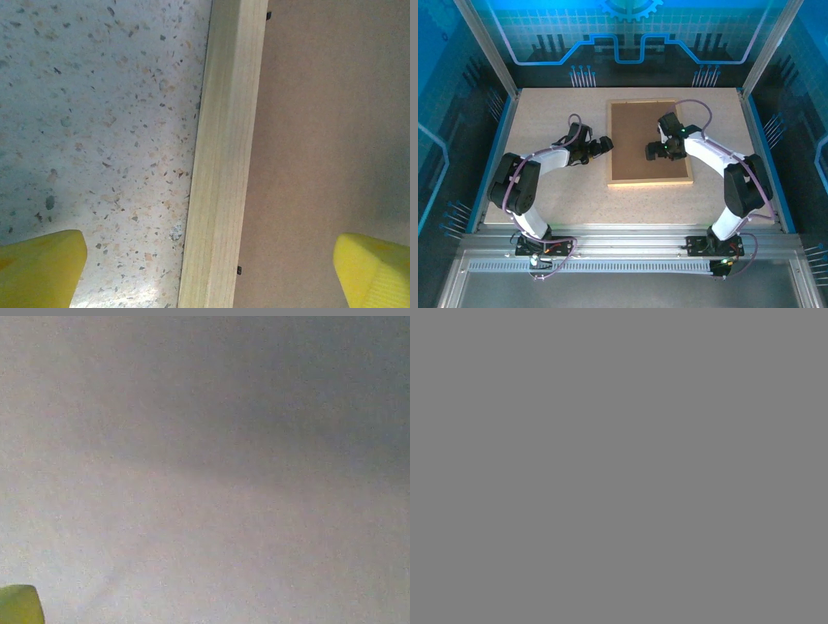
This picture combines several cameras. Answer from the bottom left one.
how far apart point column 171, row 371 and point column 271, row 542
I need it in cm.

Approximately 7.5cm.

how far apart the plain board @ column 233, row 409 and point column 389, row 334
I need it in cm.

Approximately 6.0cm.

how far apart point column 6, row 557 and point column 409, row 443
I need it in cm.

Approximately 17.1cm.

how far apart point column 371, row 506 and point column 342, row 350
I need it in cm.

Approximately 5.6cm.

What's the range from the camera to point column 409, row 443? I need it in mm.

Approximately 134mm.

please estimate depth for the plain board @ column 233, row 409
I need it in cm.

Approximately 14.8cm.

